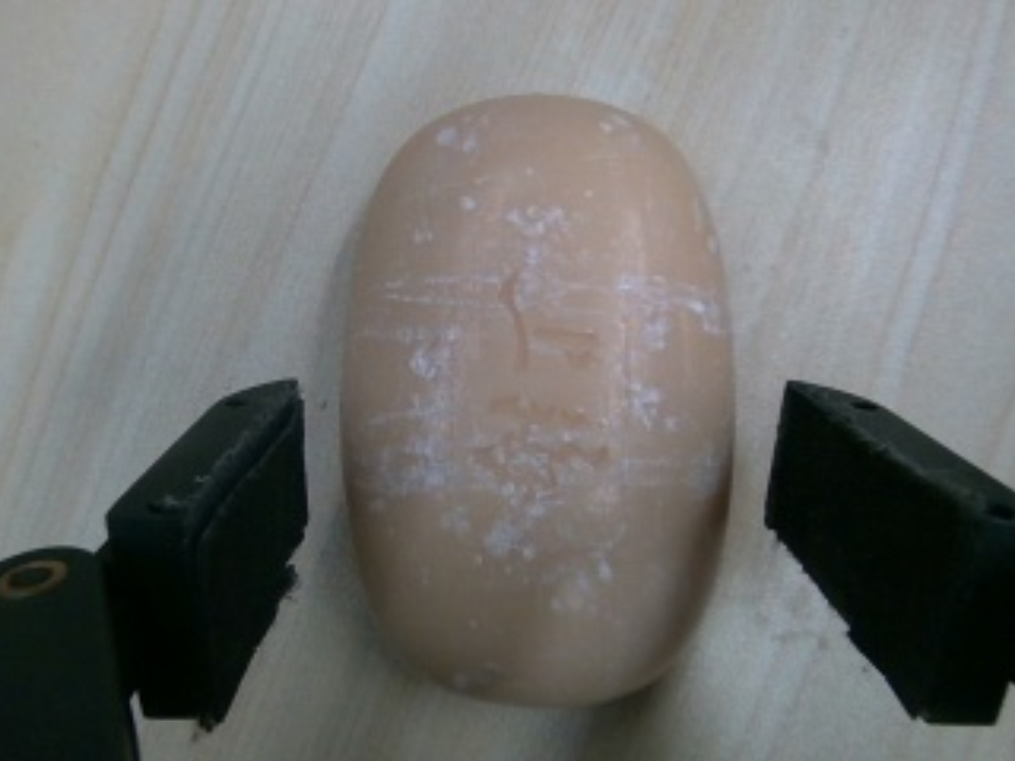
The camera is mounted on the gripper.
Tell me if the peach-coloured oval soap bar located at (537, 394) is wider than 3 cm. Yep
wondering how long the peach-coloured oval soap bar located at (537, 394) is ~9.1 cm
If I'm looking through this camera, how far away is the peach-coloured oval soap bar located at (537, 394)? ~9.4 cm
